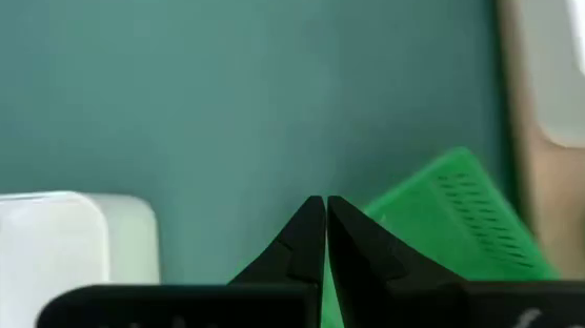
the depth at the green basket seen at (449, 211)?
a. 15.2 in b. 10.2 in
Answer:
b. 10.2 in
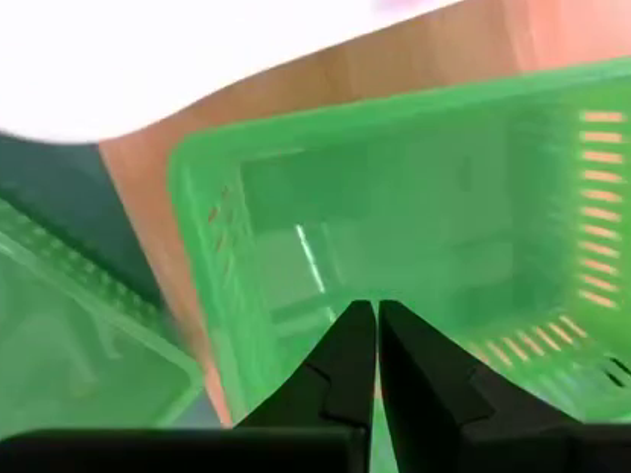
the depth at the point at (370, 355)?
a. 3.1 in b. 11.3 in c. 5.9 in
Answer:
a. 3.1 in
